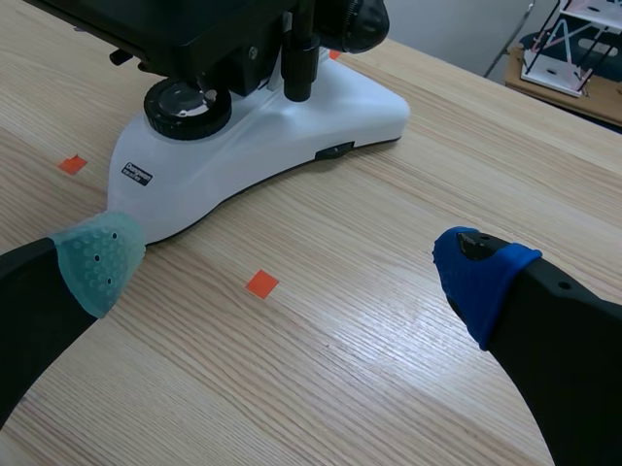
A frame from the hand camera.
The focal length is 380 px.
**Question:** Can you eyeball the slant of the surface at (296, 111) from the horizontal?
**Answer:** 24 deg.

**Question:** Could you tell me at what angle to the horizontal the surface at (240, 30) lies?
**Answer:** 90 deg.

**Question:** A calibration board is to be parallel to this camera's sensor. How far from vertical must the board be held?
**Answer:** 57 deg.

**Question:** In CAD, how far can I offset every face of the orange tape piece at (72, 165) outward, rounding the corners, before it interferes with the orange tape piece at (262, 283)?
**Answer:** 7.7 inches.

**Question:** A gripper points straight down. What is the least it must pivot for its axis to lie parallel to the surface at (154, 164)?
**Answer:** 61 deg.

